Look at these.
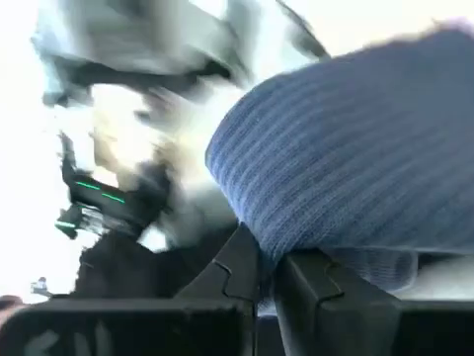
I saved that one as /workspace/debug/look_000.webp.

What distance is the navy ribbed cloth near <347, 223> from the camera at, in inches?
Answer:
3.4 in
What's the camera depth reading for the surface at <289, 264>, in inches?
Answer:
3.0 in
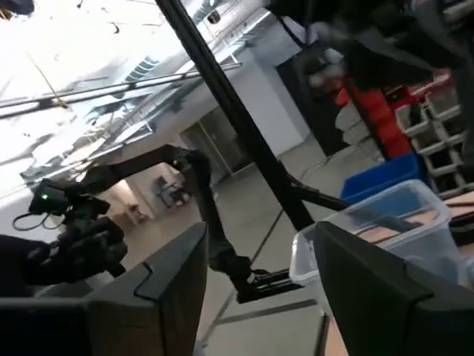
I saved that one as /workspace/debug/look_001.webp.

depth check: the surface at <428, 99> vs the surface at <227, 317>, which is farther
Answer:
the surface at <227, 317>
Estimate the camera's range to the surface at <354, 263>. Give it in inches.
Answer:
3.1 in
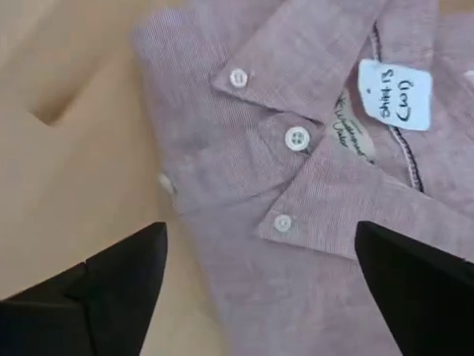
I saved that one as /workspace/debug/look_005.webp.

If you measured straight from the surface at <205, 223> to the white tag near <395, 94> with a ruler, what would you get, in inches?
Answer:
5.1 in
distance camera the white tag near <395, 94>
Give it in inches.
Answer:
7.2 in
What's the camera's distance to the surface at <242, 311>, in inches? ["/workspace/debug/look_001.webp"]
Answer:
101.5 in
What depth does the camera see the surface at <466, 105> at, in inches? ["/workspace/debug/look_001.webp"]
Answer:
21.7 in
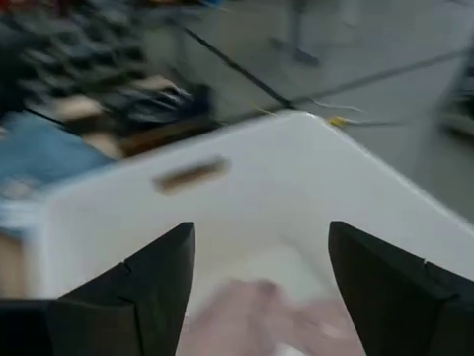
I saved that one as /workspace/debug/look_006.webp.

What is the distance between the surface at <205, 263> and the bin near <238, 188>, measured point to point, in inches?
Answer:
4.8 in
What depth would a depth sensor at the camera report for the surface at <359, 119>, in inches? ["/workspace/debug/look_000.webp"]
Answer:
4.0 in
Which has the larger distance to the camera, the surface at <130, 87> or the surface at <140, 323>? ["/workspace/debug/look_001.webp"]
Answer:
the surface at <130, 87>
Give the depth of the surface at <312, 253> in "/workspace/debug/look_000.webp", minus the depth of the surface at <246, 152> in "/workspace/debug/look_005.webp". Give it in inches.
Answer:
-3.3 in
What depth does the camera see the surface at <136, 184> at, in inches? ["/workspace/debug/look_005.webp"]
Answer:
8.0 in
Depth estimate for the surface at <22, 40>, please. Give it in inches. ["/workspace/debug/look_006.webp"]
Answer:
17.0 in
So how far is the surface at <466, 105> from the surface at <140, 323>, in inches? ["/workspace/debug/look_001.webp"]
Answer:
26.1 in
